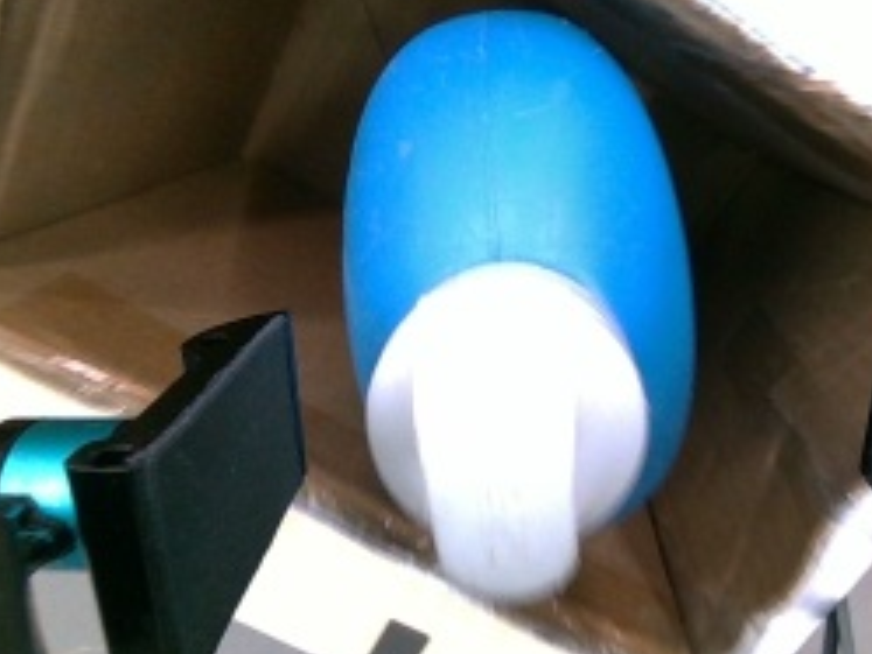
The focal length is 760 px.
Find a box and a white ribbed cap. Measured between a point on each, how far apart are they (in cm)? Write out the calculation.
Box: at (61, 162), depth ~ 14.0 cm
White ribbed cap: at (506, 389), depth ~ 7.5 cm
Difference across the image ~ 9.2 cm
Depth difference = 14.0 - 7.5 = 6.5 cm
Total distance = sqrt(difference across the image**2 + depth difference**2) = sqrt(9.2**2 + 6.5**2) = 11.3 cm
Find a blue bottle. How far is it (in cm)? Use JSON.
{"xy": [516, 253], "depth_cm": 9.5}
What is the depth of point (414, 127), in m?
0.104
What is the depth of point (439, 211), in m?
0.099
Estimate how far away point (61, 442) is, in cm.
7.9
